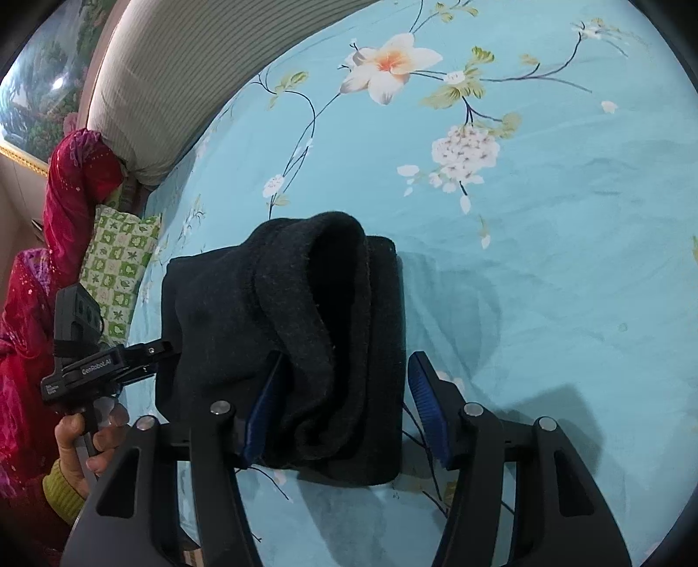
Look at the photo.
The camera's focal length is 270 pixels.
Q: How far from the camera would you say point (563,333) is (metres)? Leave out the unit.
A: 0.079
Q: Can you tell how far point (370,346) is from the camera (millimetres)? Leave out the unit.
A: 112
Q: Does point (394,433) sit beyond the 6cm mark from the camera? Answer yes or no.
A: yes
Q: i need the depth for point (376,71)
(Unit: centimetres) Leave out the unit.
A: 19.5
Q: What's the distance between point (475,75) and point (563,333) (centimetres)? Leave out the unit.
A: 18.2
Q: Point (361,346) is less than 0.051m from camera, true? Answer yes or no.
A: no
